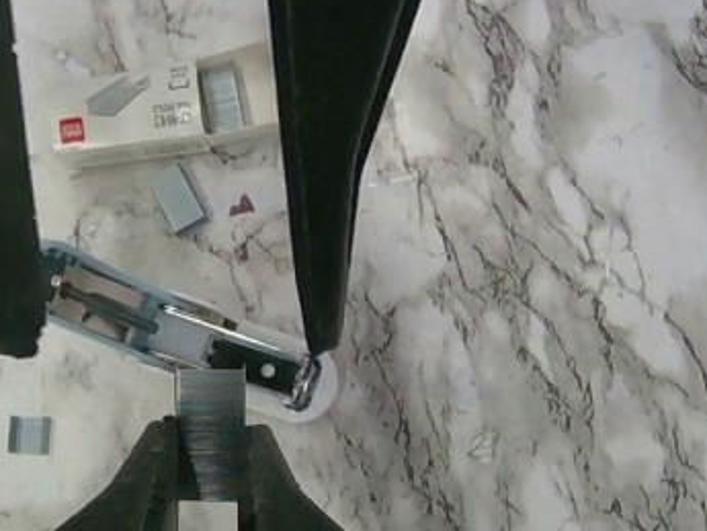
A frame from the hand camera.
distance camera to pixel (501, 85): 0.292 m
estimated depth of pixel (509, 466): 0.258 m
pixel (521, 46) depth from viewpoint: 0.296 m
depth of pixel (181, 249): 0.284 m
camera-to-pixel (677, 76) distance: 0.289 m
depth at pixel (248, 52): 0.293 m
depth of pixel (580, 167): 0.283 m
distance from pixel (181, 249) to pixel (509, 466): 0.133 m
